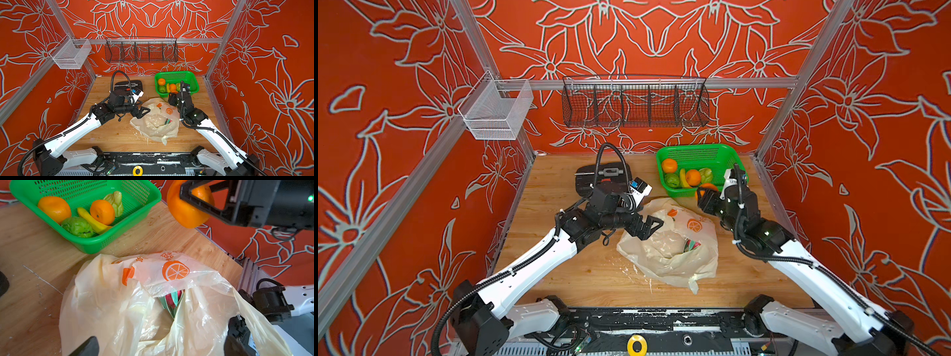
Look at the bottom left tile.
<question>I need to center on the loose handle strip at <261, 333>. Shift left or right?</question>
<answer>Right</answer>
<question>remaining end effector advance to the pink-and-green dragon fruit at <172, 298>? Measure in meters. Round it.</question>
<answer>Around 0.20 meters</answer>
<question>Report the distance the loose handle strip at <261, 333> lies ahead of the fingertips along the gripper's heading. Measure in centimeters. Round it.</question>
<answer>Around 7 centimeters</answer>
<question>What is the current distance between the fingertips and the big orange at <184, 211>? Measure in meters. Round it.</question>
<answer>Around 0.16 meters</answer>
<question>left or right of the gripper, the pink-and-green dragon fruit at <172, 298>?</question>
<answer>Right</answer>
